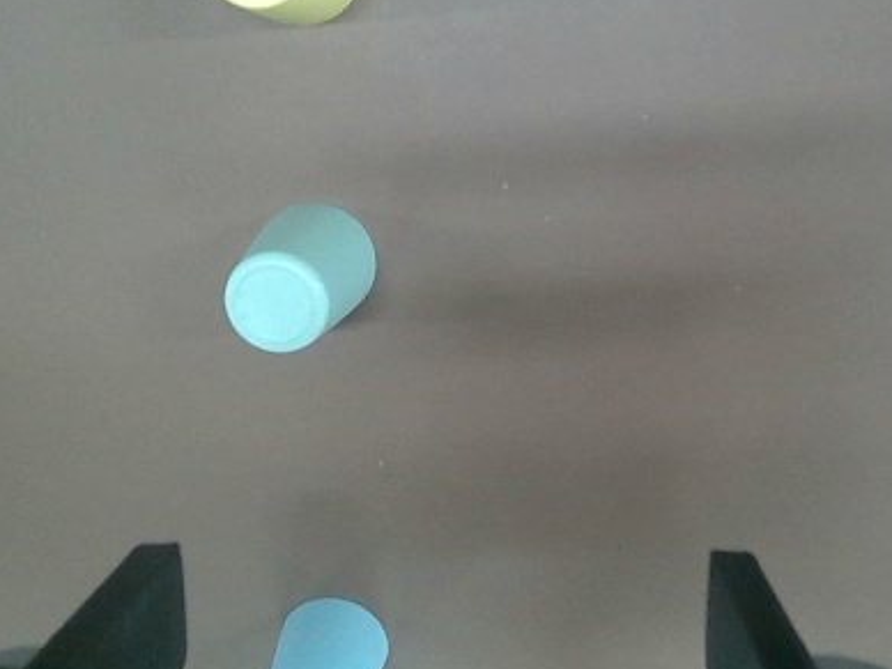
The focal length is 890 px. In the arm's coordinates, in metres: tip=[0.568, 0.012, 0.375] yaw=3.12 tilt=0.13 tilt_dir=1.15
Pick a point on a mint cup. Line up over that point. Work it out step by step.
Mint cup: pixel (306, 272)
Where the gripper would land: (521, 197)
Gap right in the picture ≈ -0.109 m
Gap up in the picture ≈ -0.024 m
Picture right, in the arm's axes = (cos(yaw), sin(yaw)) = (cos(3.12), sin(3.12)) = (-1.000, 0.022)
Picture up, in the arm's axes = (-sin(yaw), cos(yaw)) = (-0.022, -1.000)
Move = gap right × picture right + gap up × picture up = -0.109 × (-1.000, 0.022) + (-0.024) × (-0.022, -1.000) = (0.110, 0.022) m
Goal = tip + move = (0.568, 0.012) + (0.110, 0.022) = (0.678, 0.034) m
Length of the move = √(0.110² + 0.022²) = 0.112 m
Lined up before moving (within 0.02 m)? 0.112 ≥ 0.02, so no
